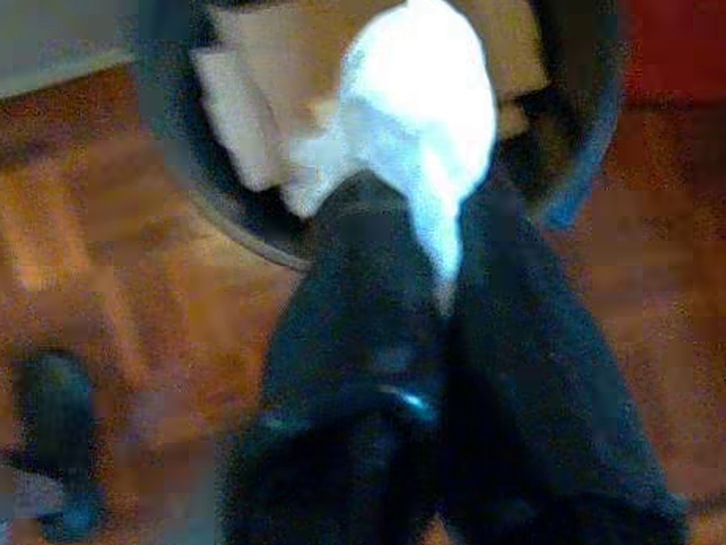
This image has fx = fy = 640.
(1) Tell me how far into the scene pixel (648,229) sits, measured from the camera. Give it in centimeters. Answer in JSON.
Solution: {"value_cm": 65.3}
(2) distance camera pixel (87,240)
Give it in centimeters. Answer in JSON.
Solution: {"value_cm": 63.5}
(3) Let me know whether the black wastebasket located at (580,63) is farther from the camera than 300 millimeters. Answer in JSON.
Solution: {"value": true}
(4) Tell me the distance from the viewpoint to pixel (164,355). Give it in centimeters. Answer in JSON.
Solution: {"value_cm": 64.3}
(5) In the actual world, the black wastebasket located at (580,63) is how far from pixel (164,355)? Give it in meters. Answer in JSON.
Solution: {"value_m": 0.476}
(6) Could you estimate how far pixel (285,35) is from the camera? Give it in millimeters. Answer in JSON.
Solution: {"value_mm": 477}
